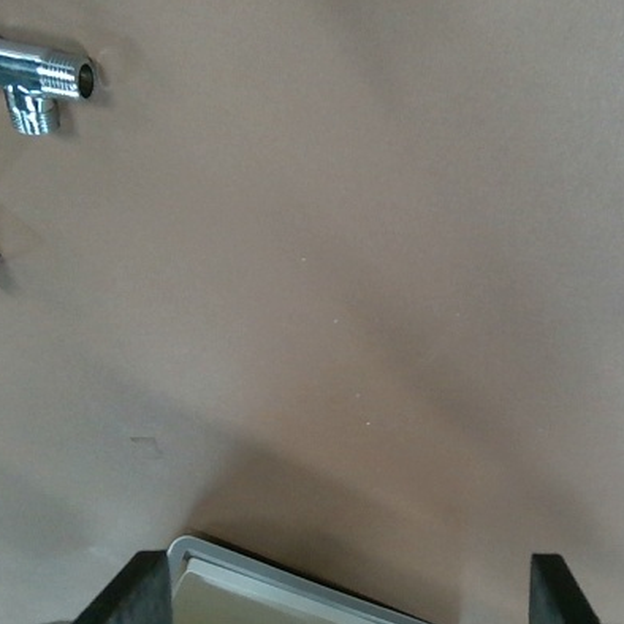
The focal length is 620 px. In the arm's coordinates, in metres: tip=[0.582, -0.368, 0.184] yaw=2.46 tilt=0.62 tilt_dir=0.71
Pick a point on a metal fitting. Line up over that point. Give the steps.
Metal fitting: pixel (32, 75)
Spot straight below the gripper: (413, 238)
Gap right in the picture: about -0.163 m
Gap up in the picture: about 0.080 m
Picture right, in the arm's axes = (cos(yaw), sin(yaw)) = (cos(2.46), sin(2.46)) = (-0.777, 0.630)
Picture up, in the arm's axes = (-sin(yaw), cos(yaw)) = (-0.630, -0.777)
Move = gap right * picture right + gap up * picture up = -0.163 * (-0.777, 0.630) + 0.080 * (-0.630, -0.777) = (0.076, -0.165) m
New position = tip + move = (0.582, -0.368) + (0.076, -0.165) = (0.658, -0.533) m
Distance to move = sqrt(0.076^2 + (-0.165)^2) = 0.182 m
Lined up already (within 0.02 m)? 0.182 >= 0.02, so no
